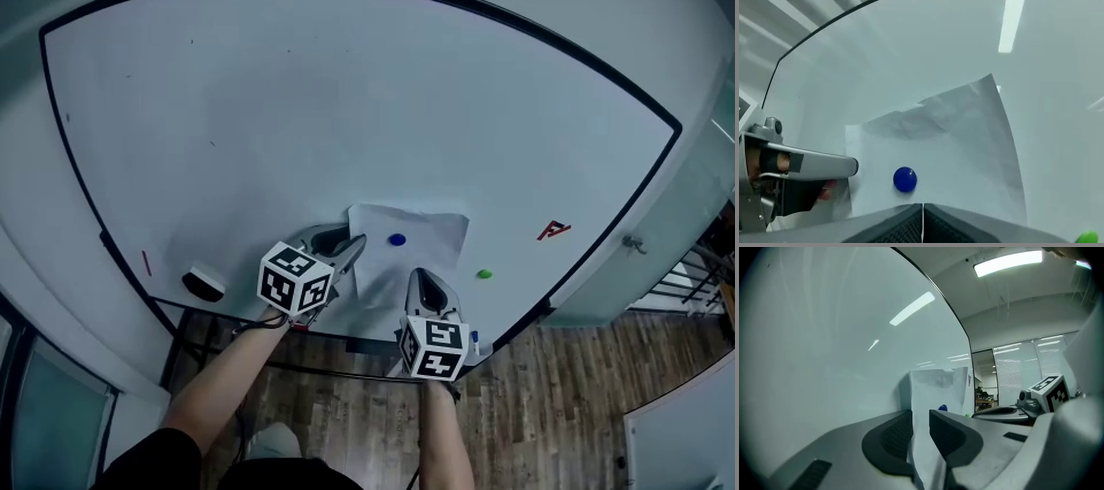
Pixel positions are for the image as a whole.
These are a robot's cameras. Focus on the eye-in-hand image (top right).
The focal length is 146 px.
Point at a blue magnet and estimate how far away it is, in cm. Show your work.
Position in the image: (905, 179)
Opposite edges: (904, 166), (904, 192)
Span in pixels = 192 − 166 = 26 px
Physical span ≈ 3.0 cm
Depth = focal length × physical span ÷ span in pixels = 146 × 3.0 ÷ 26 = 16.8 cm
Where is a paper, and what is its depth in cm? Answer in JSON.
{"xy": [950, 140], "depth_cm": 16.2}
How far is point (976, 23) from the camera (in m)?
0.187
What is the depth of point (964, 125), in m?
0.161
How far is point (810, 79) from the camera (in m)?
0.301
